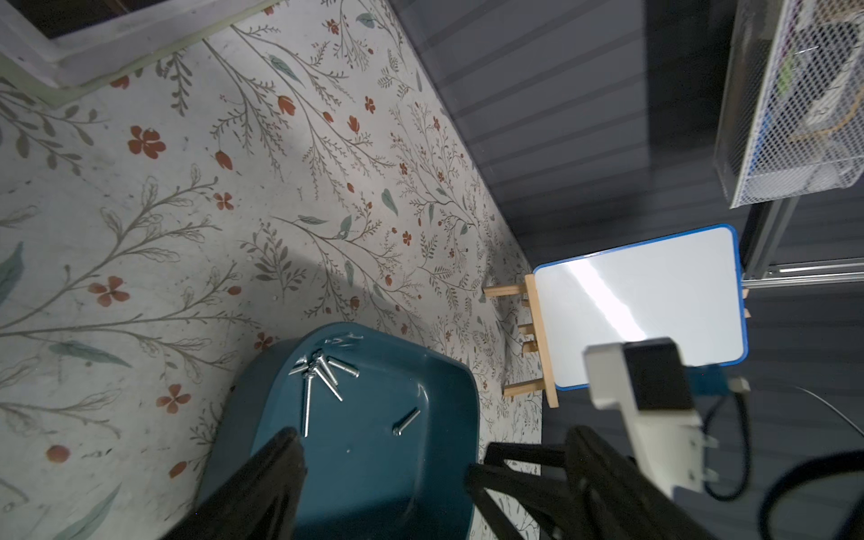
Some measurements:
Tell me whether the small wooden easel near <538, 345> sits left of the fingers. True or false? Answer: false
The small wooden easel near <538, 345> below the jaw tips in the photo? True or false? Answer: false
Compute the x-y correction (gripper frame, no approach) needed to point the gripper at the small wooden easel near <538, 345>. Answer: right: 17.3 centimetres, down: 23.3 centimetres
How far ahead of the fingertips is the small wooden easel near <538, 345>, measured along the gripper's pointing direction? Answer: approximately 31.9 centimetres
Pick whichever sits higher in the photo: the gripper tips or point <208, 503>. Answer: the gripper tips
